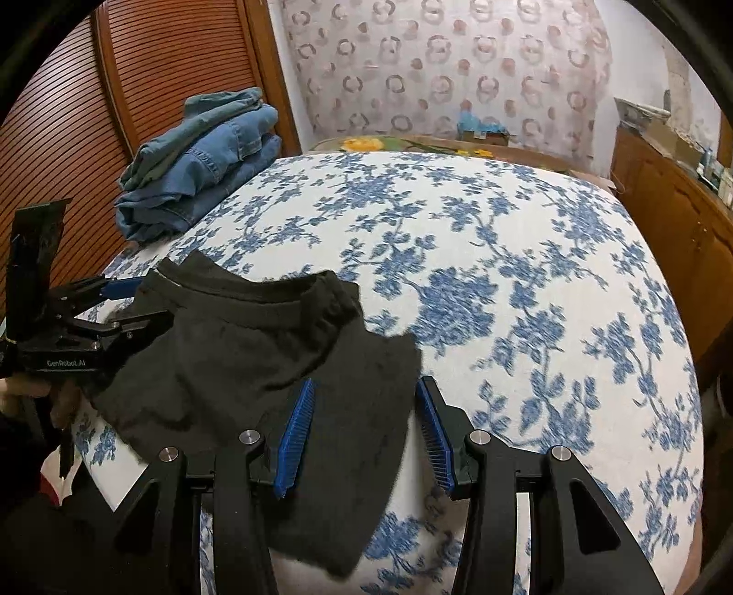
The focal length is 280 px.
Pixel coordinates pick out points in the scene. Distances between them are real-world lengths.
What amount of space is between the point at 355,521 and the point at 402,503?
0.069 ft

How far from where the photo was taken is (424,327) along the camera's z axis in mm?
156

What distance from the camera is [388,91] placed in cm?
149.4

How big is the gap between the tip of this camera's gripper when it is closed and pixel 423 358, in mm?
35

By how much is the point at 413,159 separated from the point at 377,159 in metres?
0.051

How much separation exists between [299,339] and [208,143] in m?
0.311

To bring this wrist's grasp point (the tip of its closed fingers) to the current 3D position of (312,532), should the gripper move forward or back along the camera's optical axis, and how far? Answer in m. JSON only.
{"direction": "back", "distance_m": 0.043}

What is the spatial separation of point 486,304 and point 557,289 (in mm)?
56

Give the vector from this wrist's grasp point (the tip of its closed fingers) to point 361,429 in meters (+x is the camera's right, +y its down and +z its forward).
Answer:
(-0.003, 0.013, -0.013)

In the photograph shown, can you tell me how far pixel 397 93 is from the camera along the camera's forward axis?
4.880ft

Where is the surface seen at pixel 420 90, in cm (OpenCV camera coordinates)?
(36.0, -147.0, 142.7)

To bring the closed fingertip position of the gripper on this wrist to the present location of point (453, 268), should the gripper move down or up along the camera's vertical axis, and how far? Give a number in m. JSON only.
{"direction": "up", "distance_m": 0.067}

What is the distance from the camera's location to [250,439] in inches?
2.87

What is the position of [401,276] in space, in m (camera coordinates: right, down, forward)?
(0.023, -0.025, 0.185)

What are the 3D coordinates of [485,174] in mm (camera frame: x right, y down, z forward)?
(136, -160, 276)

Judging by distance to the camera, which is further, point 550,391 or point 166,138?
point 166,138

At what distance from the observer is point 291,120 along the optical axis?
5.576 feet

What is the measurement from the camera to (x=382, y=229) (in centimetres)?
22.7

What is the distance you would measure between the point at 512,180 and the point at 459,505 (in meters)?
0.312

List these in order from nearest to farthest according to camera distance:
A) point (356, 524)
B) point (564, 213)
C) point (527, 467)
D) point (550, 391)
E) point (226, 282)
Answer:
point (527, 467), point (356, 524), point (550, 391), point (226, 282), point (564, 213)

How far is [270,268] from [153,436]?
6.04 inches

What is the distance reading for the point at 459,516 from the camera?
0.092 metres

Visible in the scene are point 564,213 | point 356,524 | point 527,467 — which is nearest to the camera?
point 527,467

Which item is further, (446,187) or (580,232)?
(446,187)

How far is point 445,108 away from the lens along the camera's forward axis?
146.6 centimetres

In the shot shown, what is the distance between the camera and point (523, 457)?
68 mm

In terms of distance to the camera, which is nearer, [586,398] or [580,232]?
[586,398]
